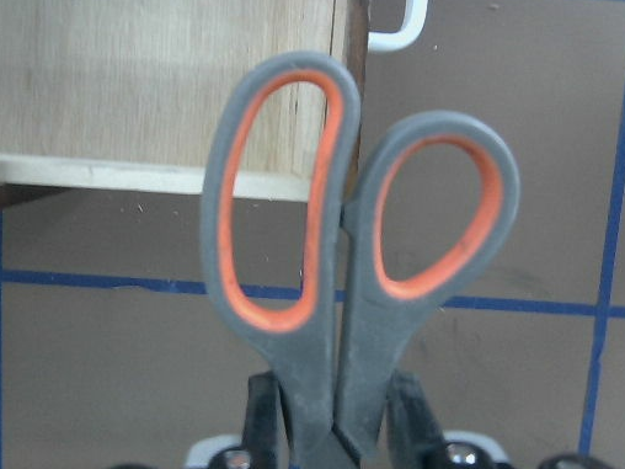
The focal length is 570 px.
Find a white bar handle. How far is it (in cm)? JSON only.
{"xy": [379, 42], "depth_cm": 27.7}
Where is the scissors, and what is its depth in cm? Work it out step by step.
Location: (332, 405)
Edge pixels: (202, 196), (420, 323)
Size in pixels = √((420 − 202)² + (323 − 196)²) = 252 px
Physical size ≈ 6.3 cm
Depth = focal length × physical size ÷ size in pixels = 570 × 6.3 ÷ 252 = 14.2 cm
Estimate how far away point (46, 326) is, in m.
0.443
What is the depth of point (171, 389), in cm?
45.3
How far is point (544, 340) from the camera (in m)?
0.459
